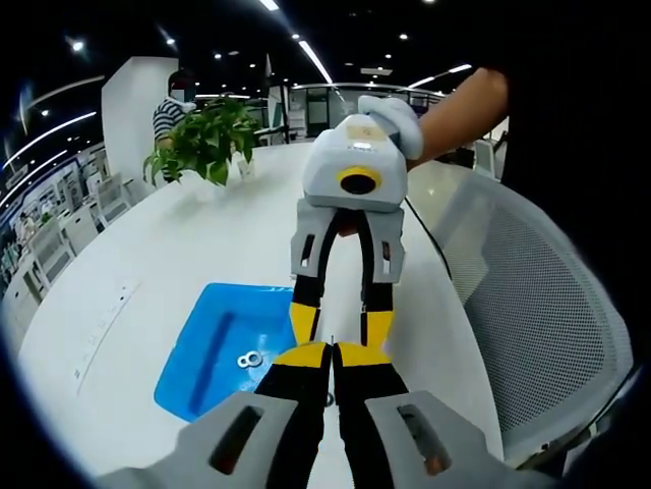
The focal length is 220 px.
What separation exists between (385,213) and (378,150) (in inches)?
2.61

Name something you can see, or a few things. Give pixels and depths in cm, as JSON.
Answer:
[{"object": "container", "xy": [208, 341], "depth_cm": 20.9}]

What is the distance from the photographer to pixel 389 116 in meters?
0.125

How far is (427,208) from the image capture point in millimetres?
2404

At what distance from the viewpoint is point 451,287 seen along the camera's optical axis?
289mm

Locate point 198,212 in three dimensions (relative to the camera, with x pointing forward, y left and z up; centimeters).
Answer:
(55.5, 39.3, 9.8)

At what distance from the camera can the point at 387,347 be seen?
0.219 metres

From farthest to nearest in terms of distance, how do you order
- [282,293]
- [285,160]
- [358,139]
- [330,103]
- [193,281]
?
[330,103]
[285,160]
[193,281]
[282,293]
[358,139]

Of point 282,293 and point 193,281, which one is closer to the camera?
point 282,293

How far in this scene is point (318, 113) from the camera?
209.29 inches

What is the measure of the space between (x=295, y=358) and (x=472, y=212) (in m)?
0.387

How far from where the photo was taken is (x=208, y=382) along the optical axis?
17.3 cm

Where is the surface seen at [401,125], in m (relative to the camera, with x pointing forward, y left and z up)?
(0.123, -0.048, 0.080)

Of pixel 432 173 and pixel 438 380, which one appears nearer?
pixel 438 380

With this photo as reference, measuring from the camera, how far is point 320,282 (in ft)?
0.548

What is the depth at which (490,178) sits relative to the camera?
0.941ft

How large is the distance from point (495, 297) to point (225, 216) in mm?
607

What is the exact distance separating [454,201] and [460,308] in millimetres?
216
